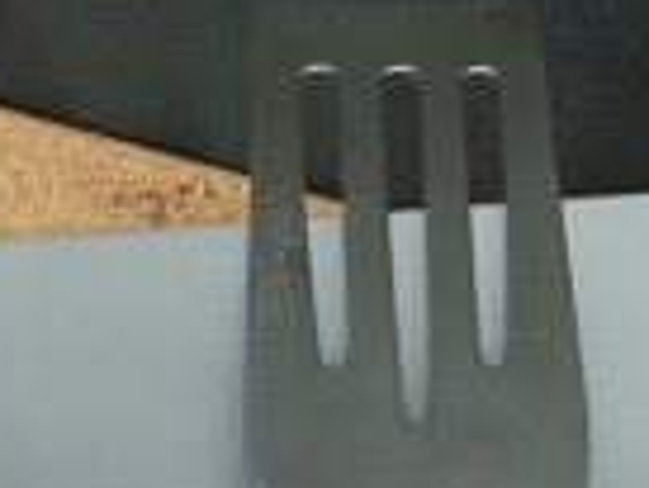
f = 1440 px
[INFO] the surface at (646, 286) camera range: 19.1 centimeters
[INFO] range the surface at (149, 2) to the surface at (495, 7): 24.9 centimeters
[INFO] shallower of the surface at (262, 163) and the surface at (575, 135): The surface at (262, 163)
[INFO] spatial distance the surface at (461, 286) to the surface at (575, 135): 26.7 centimeters
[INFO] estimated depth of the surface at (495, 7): 20.9 centimeters
